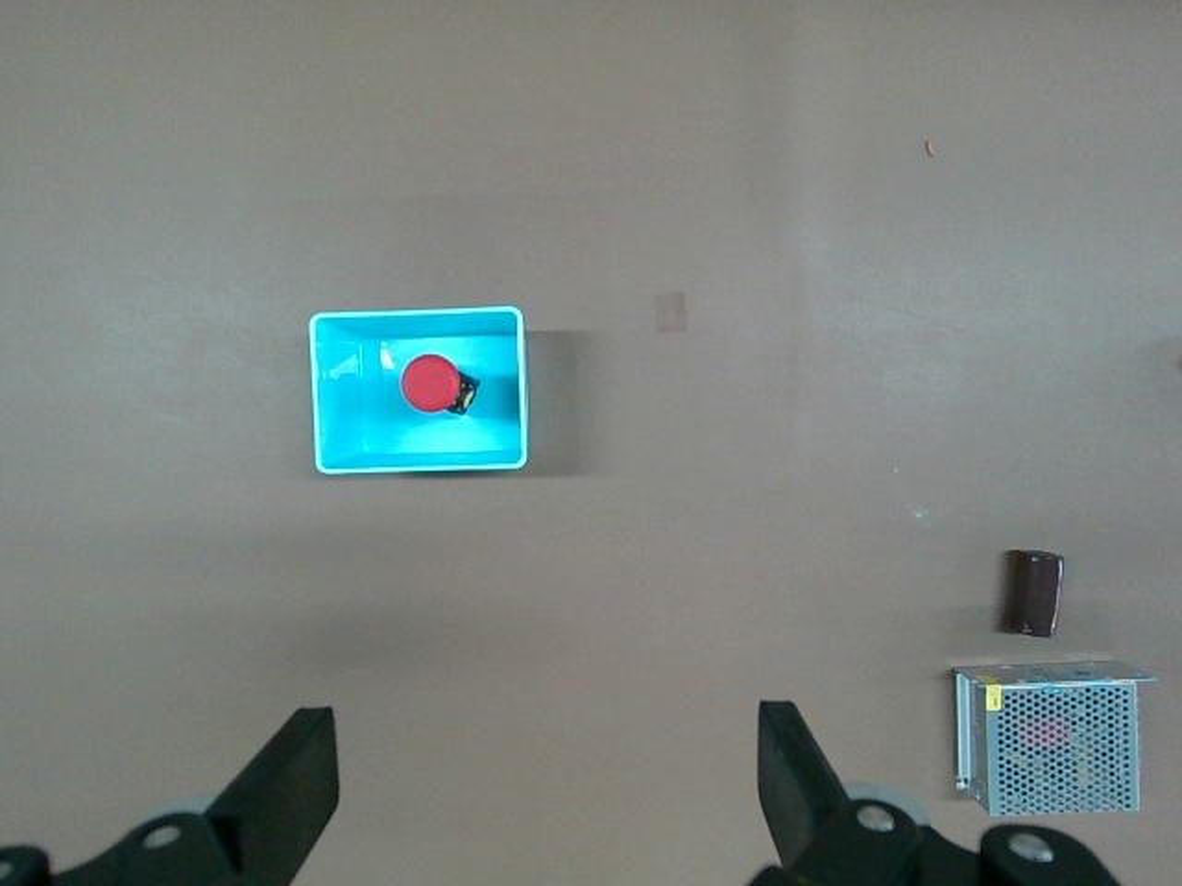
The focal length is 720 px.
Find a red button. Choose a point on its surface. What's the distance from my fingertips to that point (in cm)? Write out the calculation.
Where the fingertips would meet: at (551, 721), depth: about 16.4 cm
Red button: at (429, 377), depth: about 47.2 cm
Forward = object depth - fingertip depth = 47.2 - 16.4 = 30.8 cm
Right of the fingertips: about -10.0 cm
Down from the fingertips: about -11.1 cm
Distance = sqrt(forward^2 + right^2 + down^2) = sqrt(30.8^2 + (-10.0)^2 + (-11.1)^2) = 34.2 cm
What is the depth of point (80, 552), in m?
0.561
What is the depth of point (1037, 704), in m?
0.518
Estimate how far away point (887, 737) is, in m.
0.557
